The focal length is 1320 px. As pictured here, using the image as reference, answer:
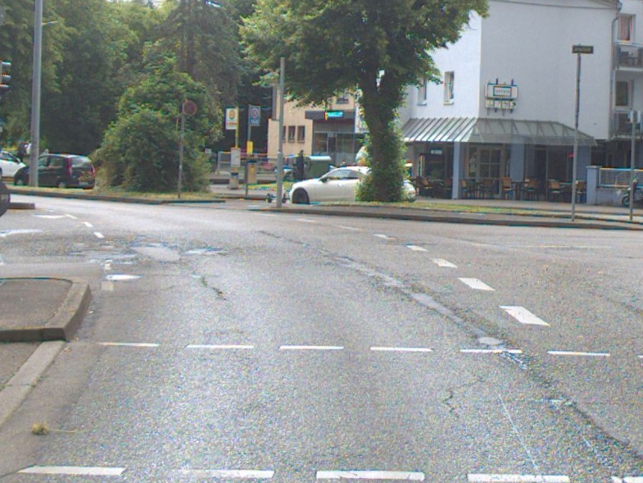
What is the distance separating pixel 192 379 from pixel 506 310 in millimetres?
4839

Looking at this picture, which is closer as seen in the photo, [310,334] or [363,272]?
[310,334]

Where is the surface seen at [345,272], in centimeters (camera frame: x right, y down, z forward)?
(31, 38, 1684)

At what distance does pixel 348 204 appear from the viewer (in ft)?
123

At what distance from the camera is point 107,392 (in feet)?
27.7

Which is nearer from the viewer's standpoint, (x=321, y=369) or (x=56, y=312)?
(x=321, y=369)

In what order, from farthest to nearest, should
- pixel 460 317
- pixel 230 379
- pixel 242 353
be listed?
pixel 460 317 → pixel 242 353 → pixel 230 379

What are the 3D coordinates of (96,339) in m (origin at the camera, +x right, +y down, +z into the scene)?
(-1.77, 0.73, 10.81)

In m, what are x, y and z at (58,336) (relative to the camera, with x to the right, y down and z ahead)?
(-1.98, 0.68, 10.45)

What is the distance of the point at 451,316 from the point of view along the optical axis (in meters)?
12.5

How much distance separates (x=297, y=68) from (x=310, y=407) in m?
31.2

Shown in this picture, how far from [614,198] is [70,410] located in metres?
44.9

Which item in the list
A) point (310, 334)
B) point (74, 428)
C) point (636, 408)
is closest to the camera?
point (74, 428)

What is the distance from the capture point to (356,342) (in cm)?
1073

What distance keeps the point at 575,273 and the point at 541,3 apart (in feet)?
133

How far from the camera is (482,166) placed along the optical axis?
64.0 m

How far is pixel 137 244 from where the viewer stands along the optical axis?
21684mm

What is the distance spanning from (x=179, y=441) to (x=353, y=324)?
15.4ft

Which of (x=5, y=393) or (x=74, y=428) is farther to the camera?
(x=5, y=393)

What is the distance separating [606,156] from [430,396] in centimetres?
5379

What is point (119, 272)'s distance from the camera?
55.6 ft

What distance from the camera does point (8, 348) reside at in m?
10.3

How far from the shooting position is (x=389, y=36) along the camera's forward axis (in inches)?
1509
